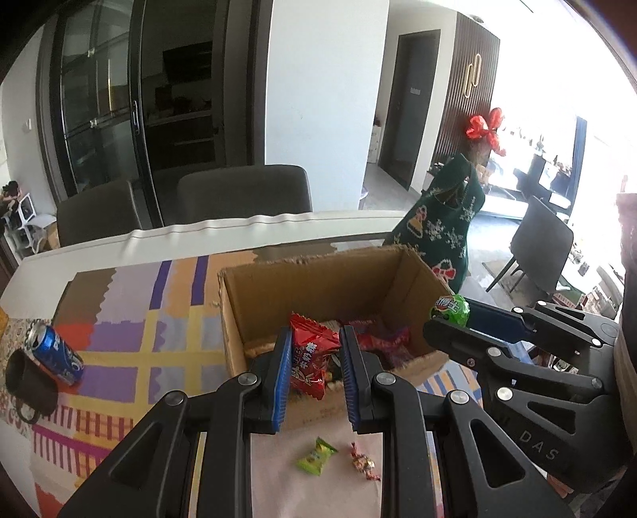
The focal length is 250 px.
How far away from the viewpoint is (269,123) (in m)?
1.068

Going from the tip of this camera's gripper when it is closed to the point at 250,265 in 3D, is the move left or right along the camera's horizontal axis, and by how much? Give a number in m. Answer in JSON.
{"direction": "left", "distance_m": 0.067}

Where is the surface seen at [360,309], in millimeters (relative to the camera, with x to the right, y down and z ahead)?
(69, 59, 364)

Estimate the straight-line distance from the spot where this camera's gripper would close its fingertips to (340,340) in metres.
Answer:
0.021

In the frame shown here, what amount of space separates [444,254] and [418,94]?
3.098 m

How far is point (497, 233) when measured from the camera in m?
2.241

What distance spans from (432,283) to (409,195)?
8.903 ft

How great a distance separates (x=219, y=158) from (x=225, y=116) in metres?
0.293

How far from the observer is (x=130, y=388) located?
25.2 cm

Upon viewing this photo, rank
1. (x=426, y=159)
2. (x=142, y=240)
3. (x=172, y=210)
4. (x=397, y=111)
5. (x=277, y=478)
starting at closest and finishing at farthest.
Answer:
(x=277, y=478)
(x=142, y=240)
(x=172, y=210)
(x=426, y=159)
(x=397, y=111)

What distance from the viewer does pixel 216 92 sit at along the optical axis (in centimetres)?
106.0

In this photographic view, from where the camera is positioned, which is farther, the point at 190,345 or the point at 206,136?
the point at 206,136

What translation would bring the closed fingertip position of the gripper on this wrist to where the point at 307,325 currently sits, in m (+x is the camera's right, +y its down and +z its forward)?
(-0.004, -0.006, -0.001)

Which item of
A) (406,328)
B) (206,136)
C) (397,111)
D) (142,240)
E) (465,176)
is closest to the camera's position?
(406,328)

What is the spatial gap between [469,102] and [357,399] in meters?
2.840

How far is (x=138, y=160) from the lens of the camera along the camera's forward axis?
1050 mm

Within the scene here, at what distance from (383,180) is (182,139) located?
264.5 cm

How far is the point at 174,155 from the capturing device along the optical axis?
253.1 centimetres

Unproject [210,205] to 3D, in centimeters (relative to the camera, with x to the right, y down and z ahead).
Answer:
(-27.5, -17.3, 58.5)

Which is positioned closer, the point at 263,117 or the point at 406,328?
the point at 406,328

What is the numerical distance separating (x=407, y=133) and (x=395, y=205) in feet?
4.207

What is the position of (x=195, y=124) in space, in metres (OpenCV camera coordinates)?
(-1.487, -1.819, 2.369)

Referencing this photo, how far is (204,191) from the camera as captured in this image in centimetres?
57.0

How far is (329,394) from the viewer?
0.162 m

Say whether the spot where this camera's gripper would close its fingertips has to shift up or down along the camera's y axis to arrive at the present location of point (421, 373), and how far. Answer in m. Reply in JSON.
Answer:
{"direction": "down", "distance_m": 0.068}

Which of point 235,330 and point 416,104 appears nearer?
point 235,330

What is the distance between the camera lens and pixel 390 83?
8.222 ft
